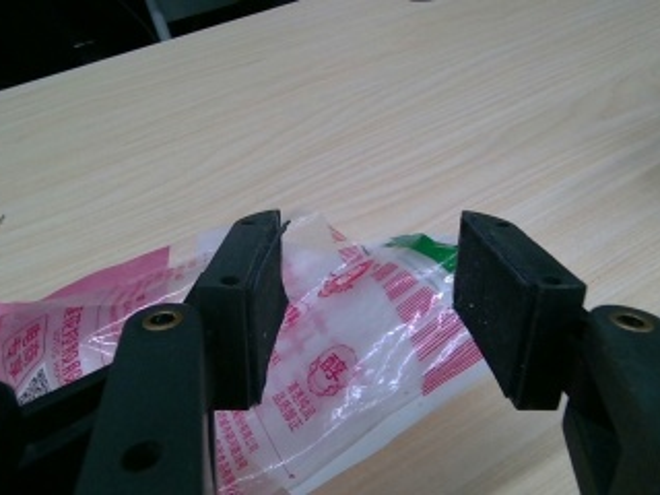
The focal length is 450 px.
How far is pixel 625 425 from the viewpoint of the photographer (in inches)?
2.15

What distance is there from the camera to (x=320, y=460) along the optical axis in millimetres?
140

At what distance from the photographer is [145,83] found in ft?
1.350

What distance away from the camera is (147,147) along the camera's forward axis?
0.339 meters

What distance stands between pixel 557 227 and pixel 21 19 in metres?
1.649

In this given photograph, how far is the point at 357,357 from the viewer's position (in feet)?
0.508

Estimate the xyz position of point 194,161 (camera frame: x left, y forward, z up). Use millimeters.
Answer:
(95, 319, 60)

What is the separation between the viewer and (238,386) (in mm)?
83

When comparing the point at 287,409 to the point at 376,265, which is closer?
the point at 287,409

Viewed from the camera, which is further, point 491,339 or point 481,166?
point 481,166

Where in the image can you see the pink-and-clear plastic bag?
(357, 331)

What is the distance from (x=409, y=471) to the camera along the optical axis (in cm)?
16.8

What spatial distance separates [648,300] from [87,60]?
2.082 metres

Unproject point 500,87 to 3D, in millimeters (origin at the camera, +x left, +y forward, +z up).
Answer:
(-132, 342, 123)

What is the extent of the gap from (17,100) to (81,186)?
0.182 metres

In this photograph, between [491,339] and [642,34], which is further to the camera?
[642,34]

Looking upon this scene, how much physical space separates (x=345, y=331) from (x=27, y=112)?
0.389 metres

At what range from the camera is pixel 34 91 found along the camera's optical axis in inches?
16.75
